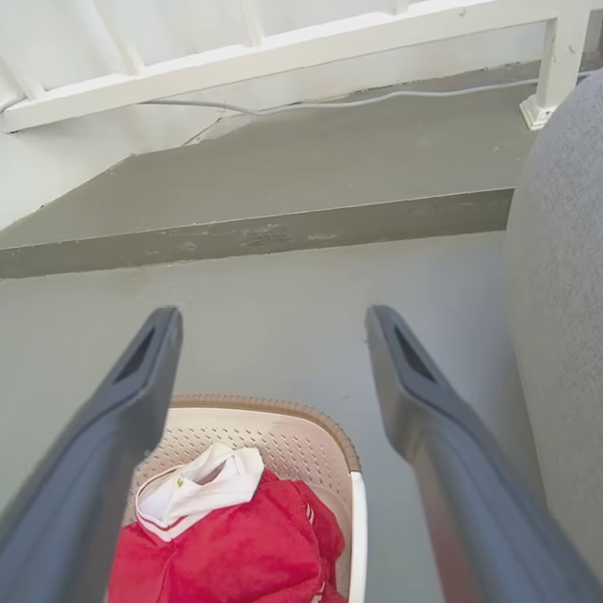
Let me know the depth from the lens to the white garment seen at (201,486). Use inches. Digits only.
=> 15.4
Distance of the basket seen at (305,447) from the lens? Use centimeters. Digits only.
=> 41.7
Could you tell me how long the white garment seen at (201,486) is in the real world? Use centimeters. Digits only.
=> 12.4
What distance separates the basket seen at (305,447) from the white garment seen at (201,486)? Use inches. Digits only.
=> 3.9
